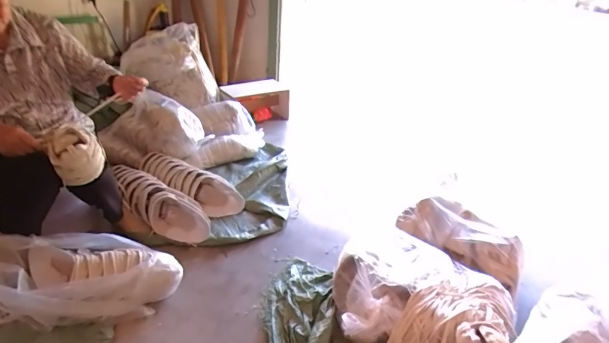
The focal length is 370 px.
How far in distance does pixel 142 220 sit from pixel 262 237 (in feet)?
1.40

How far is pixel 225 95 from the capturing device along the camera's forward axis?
2.01 m

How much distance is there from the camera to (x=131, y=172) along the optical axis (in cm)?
137.9

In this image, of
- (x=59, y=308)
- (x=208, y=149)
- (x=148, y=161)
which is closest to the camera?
(x=59, y=308)

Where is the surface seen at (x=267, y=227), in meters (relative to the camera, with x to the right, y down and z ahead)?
(-0.143, 0.214, 1.423)

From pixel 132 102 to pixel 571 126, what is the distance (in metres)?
2.50

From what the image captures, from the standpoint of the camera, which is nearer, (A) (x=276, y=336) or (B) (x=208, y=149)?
(A) (x=276, y=336)

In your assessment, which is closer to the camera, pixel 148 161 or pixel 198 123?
pixel 148 161

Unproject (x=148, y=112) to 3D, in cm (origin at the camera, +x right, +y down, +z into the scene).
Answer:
(-63.3, -24.0, 151.1)

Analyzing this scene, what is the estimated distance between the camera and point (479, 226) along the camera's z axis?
128.9 centimetres

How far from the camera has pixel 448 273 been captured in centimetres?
109.9

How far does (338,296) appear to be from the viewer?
3.556 ft

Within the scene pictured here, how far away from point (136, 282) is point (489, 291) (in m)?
0.98

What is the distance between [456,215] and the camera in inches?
51.71

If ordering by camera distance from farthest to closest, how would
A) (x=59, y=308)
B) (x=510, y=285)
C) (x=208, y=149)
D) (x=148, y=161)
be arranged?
(x=208, y=149), (x=148, y=161), (x=510, y=285), (x=59, y=308)

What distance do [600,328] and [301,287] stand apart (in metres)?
0.82

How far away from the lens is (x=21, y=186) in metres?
0.99

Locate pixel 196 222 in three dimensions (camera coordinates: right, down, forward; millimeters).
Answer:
(-386, 184, 1336)

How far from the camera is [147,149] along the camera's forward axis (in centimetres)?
154.4

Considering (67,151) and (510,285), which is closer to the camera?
(67,151)

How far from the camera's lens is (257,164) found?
178.2 centimetres

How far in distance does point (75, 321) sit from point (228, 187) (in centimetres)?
67.8

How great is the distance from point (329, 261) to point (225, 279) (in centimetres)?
37.4
